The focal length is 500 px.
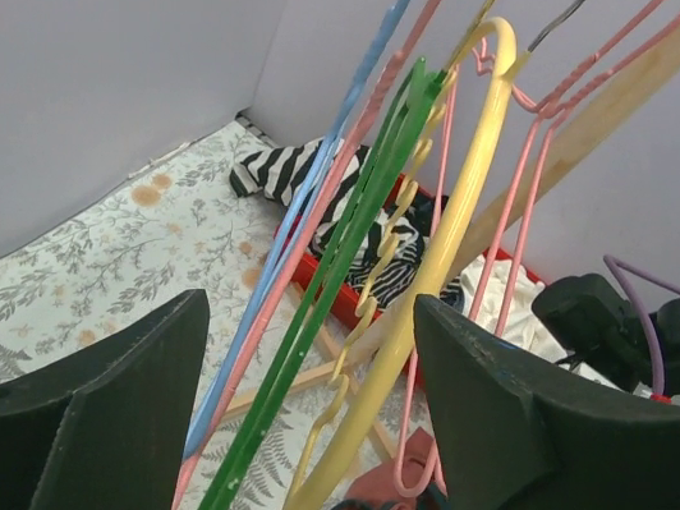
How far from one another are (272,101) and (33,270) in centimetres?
50.6

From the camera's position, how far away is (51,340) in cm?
54.6

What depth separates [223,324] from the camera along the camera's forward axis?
0.649 m

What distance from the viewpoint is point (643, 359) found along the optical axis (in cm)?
46.7

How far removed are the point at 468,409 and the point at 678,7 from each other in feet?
2.249

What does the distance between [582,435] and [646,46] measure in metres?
0.345

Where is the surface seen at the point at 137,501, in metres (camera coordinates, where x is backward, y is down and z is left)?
(-0.092, 0.046, 0.038)

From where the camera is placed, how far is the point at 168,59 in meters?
0.634

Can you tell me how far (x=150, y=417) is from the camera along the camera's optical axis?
0.098 meters

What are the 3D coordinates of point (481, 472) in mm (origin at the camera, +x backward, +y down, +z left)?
(-90, 38, -25)

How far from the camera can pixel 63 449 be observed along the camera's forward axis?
0.214ft

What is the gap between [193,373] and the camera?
5.21 inches

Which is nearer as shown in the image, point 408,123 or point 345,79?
point 408,123

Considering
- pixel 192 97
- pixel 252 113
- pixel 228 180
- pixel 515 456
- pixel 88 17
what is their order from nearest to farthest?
1. pixel 515 456
2. pixel 88 17
3. pixel 192 97
4. pixel 228 180
5. pixel 252 113

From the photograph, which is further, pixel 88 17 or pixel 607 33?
pixel 607 33

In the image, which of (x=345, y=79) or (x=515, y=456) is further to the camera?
(x=345, y=79)

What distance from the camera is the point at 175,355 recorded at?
115mm

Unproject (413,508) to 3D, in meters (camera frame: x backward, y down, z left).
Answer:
(-0.539, 0.267, -0.077)

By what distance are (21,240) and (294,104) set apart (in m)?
0.500

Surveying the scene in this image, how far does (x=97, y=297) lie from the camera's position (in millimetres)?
598

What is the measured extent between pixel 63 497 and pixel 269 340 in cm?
60.5

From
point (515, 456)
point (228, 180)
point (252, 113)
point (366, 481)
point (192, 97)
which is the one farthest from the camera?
point (252, 113)

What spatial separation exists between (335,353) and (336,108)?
426 millimetres
